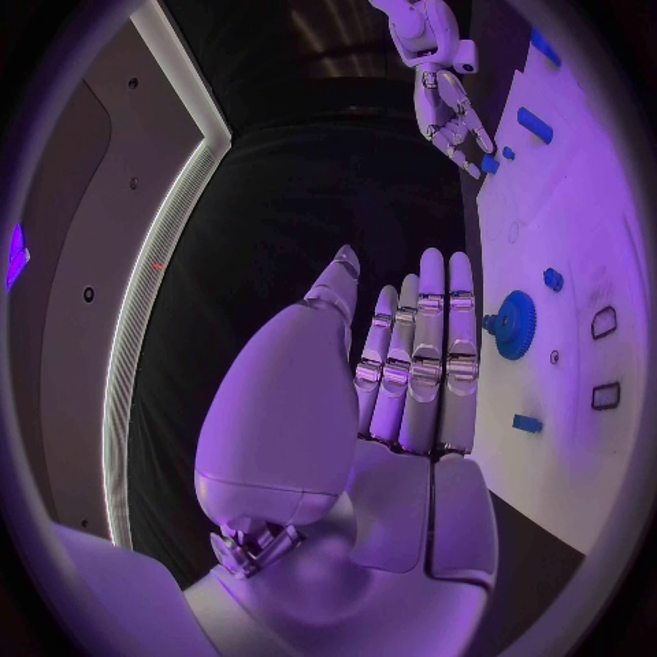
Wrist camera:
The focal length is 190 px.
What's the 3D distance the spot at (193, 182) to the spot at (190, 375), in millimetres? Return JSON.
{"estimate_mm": 1256}
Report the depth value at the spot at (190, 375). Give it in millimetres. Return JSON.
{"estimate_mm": 700}
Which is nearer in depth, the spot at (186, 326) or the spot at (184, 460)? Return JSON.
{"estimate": "spot at (184, 460)"}
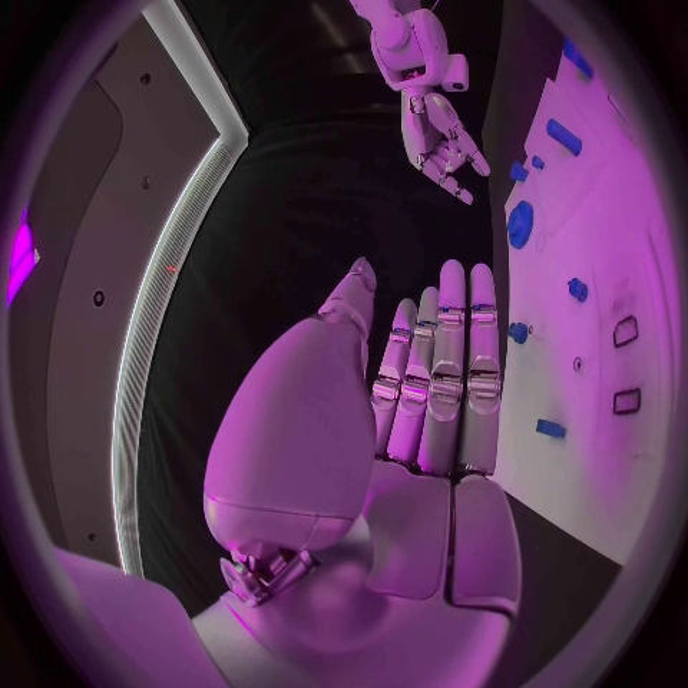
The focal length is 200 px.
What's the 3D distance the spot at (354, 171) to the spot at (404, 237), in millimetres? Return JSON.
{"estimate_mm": 411}
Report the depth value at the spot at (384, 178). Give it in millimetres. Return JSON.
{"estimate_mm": 737}
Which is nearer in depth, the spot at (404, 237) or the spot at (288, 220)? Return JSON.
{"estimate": "spot at (404, 237)"}
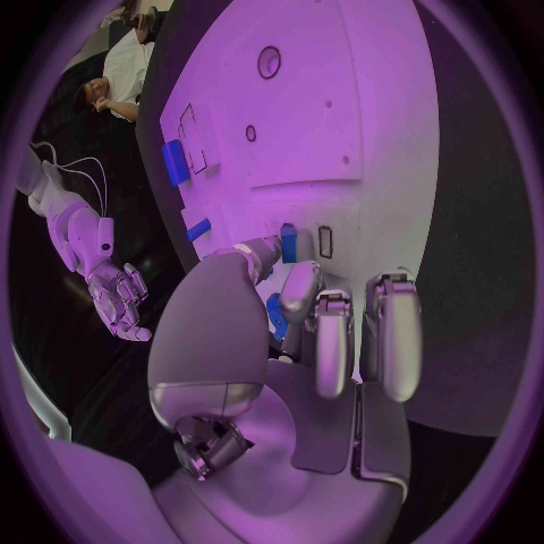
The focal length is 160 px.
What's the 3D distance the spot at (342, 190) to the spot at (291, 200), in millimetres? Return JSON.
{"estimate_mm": 46}
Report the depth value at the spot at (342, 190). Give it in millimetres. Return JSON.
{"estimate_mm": 101}
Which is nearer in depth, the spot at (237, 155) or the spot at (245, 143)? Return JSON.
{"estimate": "spot at (245, 143)"}
